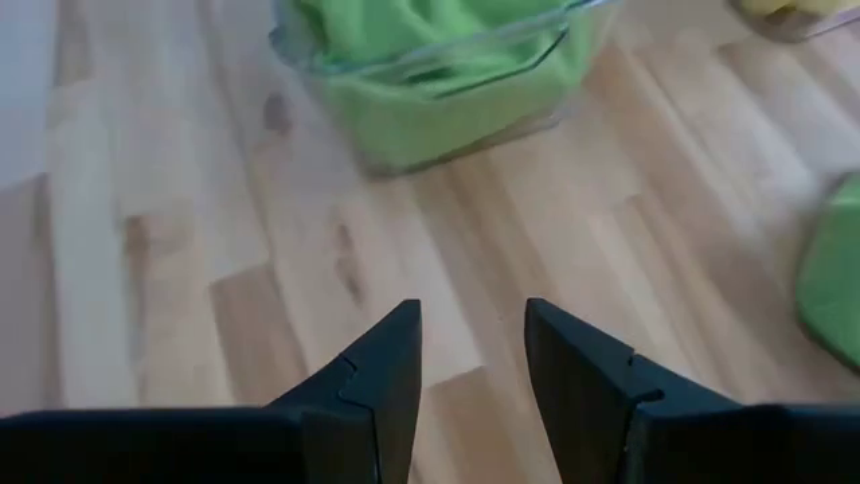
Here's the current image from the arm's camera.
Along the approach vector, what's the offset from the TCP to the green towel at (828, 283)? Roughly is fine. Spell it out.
Four inches.
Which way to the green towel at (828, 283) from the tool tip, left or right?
Right.
